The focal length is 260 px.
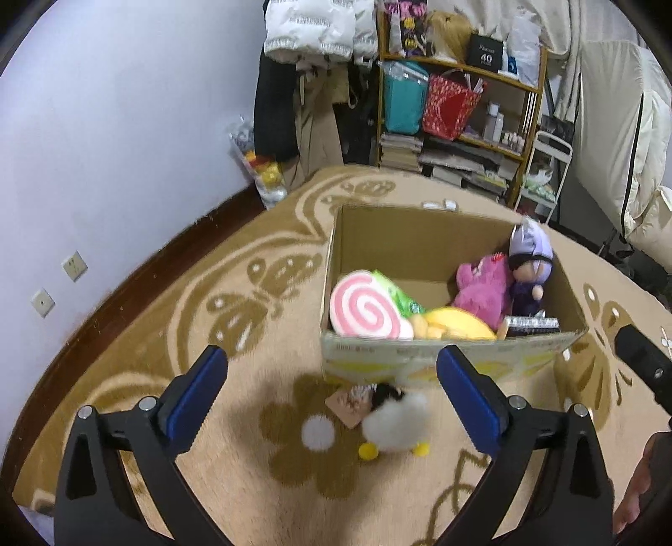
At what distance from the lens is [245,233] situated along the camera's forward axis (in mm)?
432

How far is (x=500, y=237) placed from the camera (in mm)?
252

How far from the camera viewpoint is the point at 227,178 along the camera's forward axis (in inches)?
44.67

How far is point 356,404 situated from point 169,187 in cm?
107.9

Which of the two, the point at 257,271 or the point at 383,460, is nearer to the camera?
the point at 383,460

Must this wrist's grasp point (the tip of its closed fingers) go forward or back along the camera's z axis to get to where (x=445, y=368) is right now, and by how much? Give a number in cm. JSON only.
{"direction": "back", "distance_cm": 3.5}

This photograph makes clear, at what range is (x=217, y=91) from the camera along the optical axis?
0.84 meters

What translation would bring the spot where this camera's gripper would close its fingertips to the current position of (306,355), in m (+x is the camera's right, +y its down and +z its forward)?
(-0.026, 0.050, 0.130)

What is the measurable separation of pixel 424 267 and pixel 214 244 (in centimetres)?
114.4

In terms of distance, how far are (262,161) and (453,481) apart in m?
1.22

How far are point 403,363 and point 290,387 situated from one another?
0.394 feet

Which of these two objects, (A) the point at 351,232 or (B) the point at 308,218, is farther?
(B) the point at 308,218

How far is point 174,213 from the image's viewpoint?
957 millimetres

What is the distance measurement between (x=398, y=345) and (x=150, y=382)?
28.6 centimetres

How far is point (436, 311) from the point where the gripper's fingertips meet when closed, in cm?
11.8

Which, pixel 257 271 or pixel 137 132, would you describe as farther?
pixel 137 132

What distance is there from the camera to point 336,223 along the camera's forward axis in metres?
0.23

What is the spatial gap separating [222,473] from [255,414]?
71 mm

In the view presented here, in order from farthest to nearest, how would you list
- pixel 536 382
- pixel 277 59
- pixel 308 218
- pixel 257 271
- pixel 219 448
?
pixel 277 59 → pixel 308 218 → pixel 257 271 → pixel 536 382 → pixel 219 448

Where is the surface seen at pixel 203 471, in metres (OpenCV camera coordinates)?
(-0.119, 0.183, 0.165)

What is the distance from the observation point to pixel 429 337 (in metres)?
0.20

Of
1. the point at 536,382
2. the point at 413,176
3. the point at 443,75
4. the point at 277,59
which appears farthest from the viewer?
the point at 443,75

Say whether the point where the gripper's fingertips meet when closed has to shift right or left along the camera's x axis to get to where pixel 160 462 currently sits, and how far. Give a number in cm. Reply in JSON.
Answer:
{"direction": "left", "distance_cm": 4.1}

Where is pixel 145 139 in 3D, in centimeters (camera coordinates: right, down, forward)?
(-70.2, -50.9, 68.8)

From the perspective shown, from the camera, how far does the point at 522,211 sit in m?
1.03

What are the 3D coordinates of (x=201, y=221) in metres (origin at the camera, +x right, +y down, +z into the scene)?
(-0.616, -0.246, 1.095)

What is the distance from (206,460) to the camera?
0.17m
